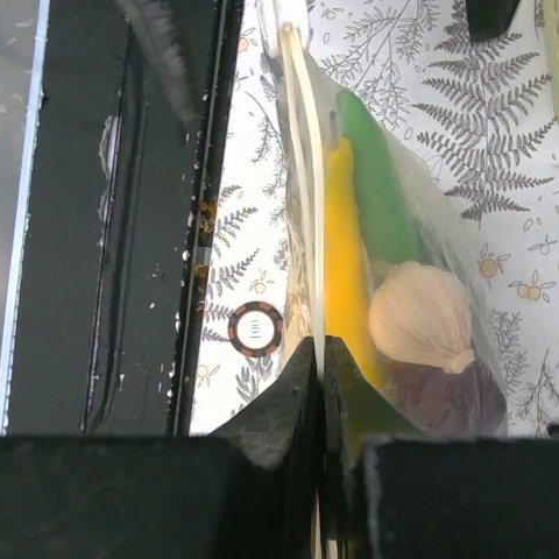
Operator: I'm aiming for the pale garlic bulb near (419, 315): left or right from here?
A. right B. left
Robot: A
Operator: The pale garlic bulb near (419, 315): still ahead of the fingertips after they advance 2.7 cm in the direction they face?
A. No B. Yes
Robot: B
